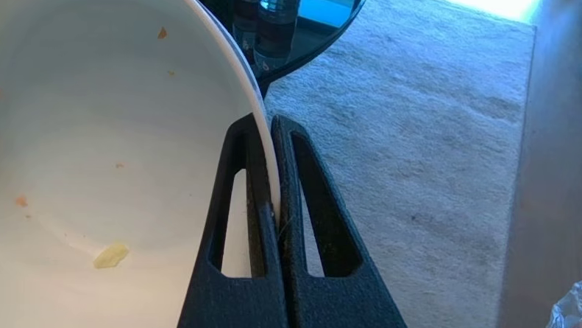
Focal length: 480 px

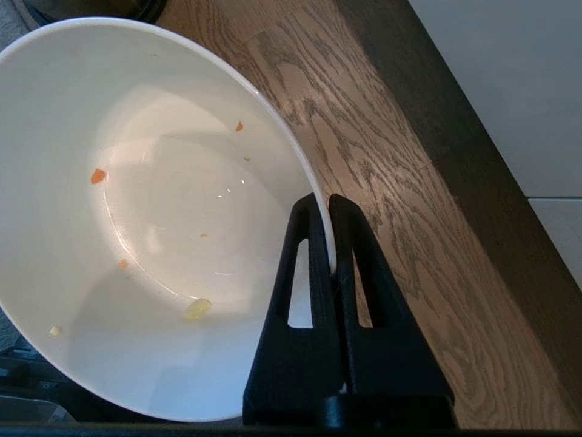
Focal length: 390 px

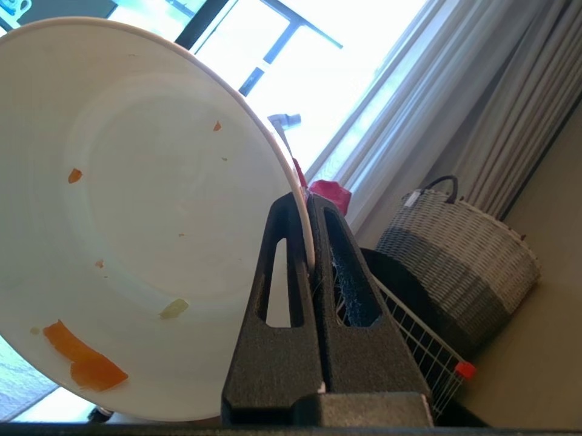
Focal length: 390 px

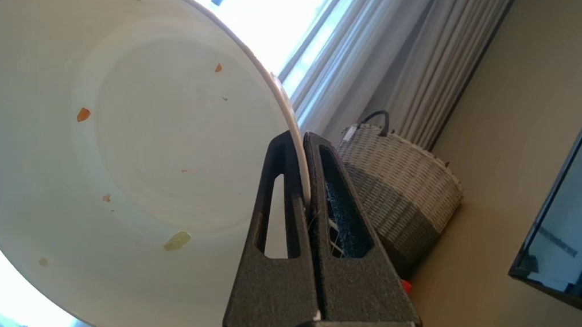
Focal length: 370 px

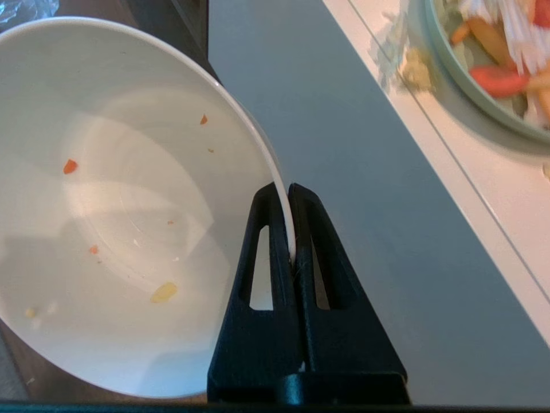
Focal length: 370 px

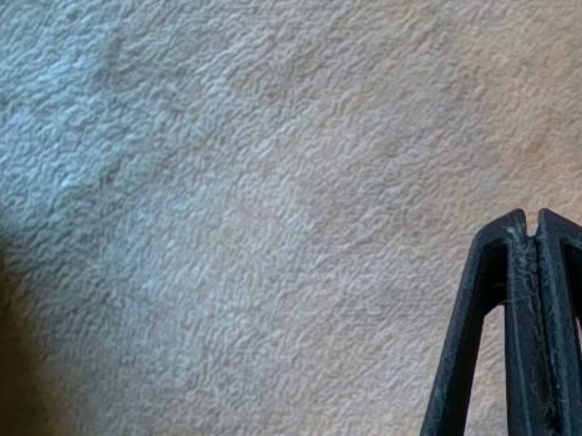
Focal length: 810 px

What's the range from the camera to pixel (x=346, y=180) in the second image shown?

I'd say 61.2 centimeters.

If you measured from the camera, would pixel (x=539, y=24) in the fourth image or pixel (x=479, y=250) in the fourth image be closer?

Pixel (x=479, y=250) in the fourth image.

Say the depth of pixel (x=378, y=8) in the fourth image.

That's 136.7 centimeters.

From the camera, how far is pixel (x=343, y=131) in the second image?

60.9 centimeters from the camera.

